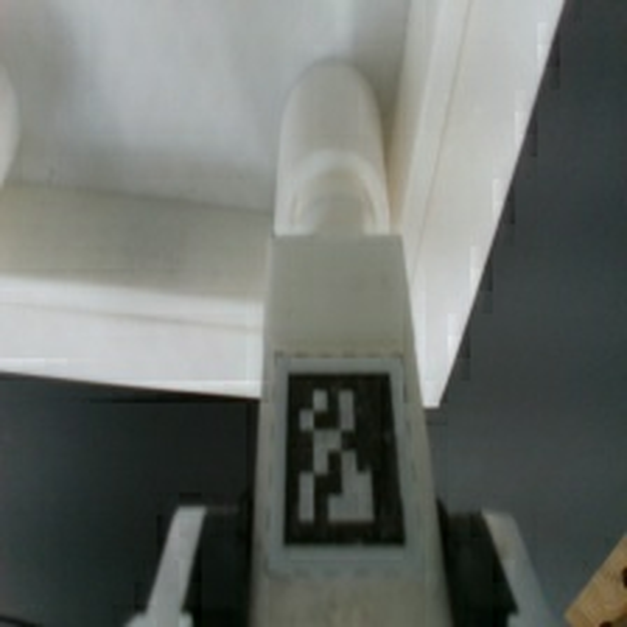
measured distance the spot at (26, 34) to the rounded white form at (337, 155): 9.4 centimetres
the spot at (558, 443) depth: 22.7 centimetres
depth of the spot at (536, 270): 17.6 centimetres
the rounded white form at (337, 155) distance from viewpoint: 12.0 centimetres
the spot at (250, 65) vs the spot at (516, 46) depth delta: 3.0 centimetres
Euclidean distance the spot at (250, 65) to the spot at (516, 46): 7.4 centimetres
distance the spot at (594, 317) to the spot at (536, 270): 3.5 centimetres
